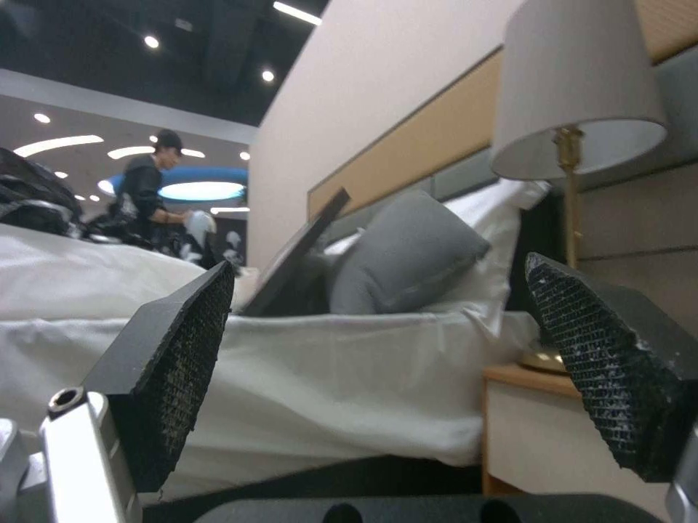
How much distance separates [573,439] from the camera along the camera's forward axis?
0.53 meters

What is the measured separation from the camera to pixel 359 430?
56.6 centimetres

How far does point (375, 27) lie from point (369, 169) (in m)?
0.51

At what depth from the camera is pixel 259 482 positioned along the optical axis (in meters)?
0.52

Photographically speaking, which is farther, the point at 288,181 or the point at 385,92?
the point at 288,181

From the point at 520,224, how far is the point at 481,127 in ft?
1.27

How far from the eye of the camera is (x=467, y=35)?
120.2 cm

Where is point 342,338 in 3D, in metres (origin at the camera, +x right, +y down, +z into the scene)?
(-0.013, 0.096, 0.590)

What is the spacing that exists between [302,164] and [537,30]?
6.556 ft

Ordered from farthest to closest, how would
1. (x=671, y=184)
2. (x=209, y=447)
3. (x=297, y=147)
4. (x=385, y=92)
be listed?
(x=297, y=147) → (x=385, y=92) → (x=671, y=184) → (x=209, y=447)

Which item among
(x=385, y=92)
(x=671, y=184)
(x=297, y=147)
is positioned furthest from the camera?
(x=297, y=147)

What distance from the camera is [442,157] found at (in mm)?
1311

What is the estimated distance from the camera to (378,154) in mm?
1675

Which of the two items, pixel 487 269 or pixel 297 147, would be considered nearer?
pixel 487 269

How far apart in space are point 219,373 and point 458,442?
424mm

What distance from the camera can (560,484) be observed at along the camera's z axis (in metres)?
0.56

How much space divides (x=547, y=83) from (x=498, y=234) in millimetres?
284

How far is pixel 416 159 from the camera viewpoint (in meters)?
1.44

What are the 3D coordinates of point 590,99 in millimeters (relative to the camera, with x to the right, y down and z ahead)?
(407, -207, 592)

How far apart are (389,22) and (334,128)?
592 mm

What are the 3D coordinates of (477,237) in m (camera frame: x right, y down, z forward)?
(0.268, -0.040, 0.744)

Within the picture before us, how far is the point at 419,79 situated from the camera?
1.43m

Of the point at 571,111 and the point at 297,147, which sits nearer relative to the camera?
the point at 571,111
